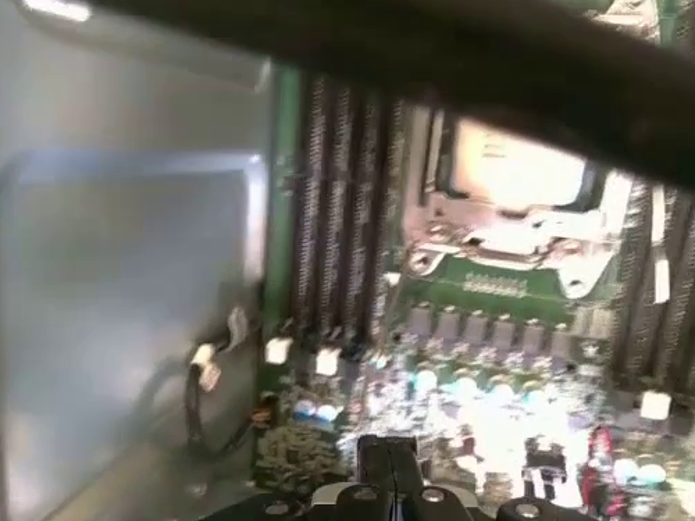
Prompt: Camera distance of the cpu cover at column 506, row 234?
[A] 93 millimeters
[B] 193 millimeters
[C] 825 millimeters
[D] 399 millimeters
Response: B

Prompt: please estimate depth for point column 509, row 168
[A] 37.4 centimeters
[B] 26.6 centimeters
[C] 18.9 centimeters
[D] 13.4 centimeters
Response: C

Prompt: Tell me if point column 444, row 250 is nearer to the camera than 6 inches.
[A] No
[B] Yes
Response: A

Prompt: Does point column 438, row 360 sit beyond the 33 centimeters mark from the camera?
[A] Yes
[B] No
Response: B

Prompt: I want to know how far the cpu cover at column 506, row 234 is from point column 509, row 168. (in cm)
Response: 2.2 centimeters

